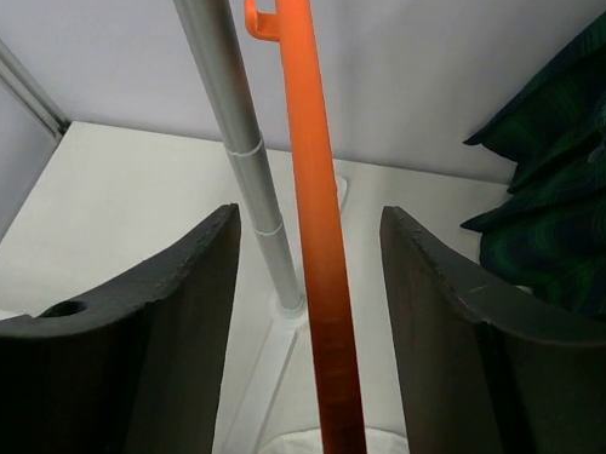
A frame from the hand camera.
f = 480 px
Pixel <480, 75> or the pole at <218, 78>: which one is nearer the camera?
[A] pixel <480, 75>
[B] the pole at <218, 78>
B
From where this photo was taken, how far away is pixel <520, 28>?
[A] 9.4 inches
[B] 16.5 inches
B
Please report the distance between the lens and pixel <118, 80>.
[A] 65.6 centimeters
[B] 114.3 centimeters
A
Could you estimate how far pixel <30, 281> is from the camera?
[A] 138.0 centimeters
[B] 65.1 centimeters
B
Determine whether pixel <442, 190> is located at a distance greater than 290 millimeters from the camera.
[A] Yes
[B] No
A
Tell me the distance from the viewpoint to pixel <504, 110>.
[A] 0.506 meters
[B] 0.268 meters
A
